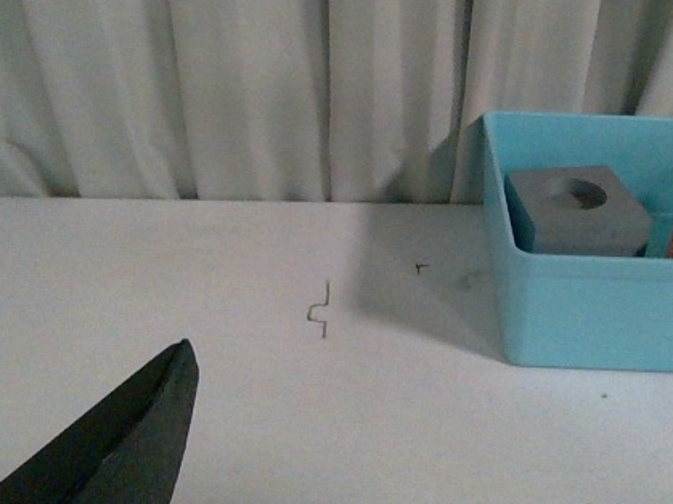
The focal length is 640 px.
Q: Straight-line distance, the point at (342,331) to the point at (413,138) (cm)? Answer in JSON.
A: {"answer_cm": 20.9}
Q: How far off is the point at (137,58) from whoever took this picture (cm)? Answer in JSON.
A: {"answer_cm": 56.6}
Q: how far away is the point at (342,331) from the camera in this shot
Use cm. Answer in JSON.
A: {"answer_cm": 50.2}
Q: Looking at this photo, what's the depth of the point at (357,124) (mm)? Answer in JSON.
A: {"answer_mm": 593}
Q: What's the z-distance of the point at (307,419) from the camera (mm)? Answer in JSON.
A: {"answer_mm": 433}
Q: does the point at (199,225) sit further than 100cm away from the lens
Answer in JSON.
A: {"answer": false}
